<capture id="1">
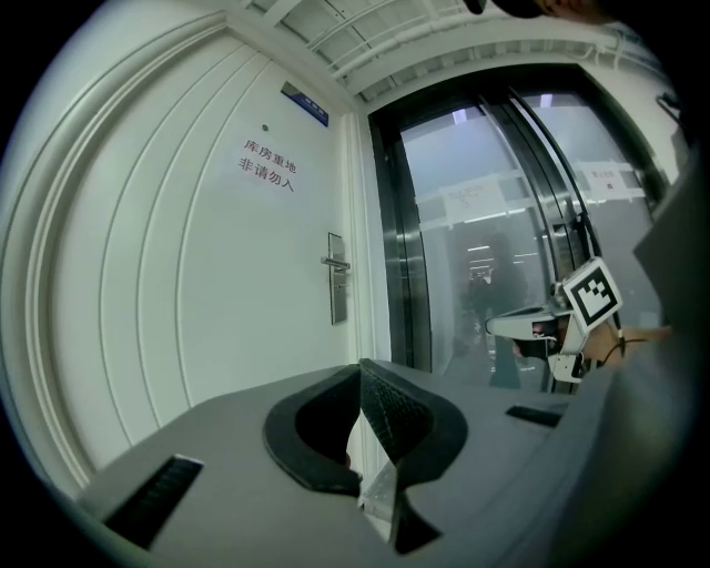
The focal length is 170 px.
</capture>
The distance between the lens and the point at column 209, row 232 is twenty-nine centimetres.
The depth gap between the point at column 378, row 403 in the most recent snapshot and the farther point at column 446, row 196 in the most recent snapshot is seventy-eight centimetres.
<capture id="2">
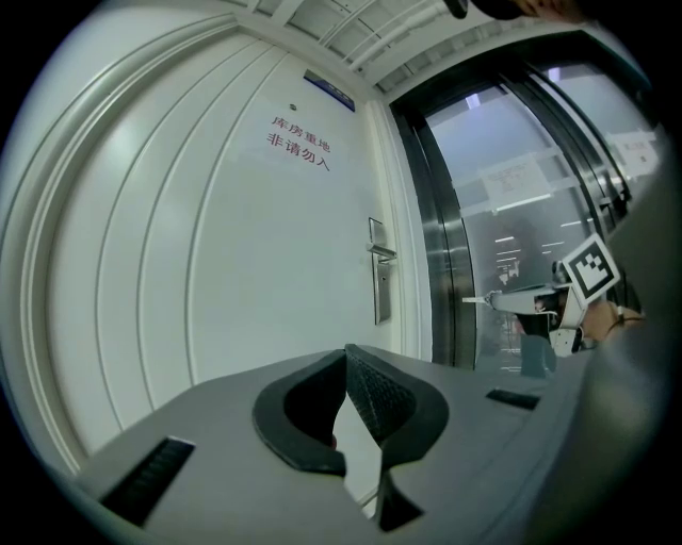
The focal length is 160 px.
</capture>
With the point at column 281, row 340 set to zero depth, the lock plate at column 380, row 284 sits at twenty-one centimetres.
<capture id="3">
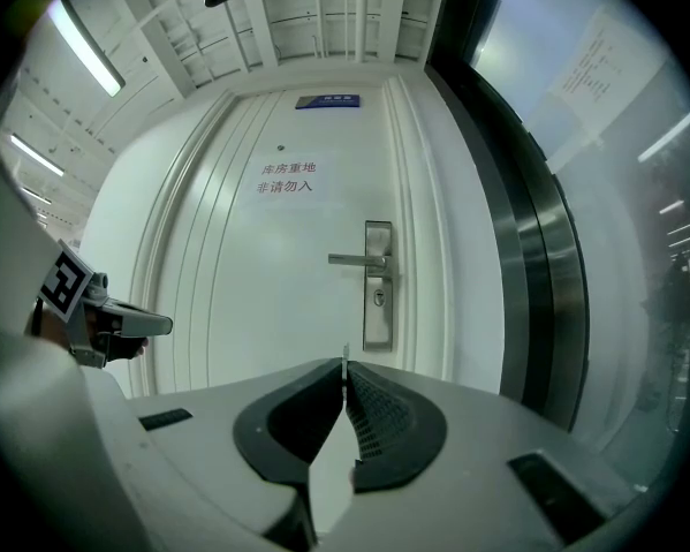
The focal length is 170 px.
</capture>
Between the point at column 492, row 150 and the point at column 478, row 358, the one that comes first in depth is the point at column 478, row 358.
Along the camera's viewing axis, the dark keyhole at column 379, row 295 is forty-two centimetres out.
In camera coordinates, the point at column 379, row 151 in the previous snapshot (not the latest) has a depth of sixty-two centimetres.
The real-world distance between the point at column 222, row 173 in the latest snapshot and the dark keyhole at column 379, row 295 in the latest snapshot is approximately seventy-two centimetres.
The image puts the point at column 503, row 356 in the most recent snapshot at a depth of thirty-five centimetres.
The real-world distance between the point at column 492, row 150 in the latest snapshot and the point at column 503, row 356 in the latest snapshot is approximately seventy-one centimetres.
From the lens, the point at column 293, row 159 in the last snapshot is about fifty-three centimetres away.
